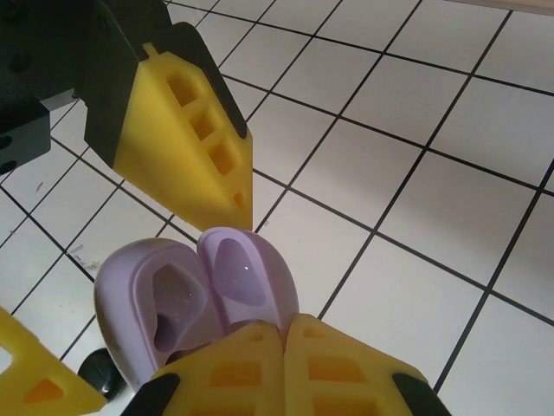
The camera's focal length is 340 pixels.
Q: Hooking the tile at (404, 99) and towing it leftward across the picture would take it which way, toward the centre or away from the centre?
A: Toward the centre.
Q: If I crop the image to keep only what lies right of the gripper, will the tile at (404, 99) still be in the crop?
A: Yes.
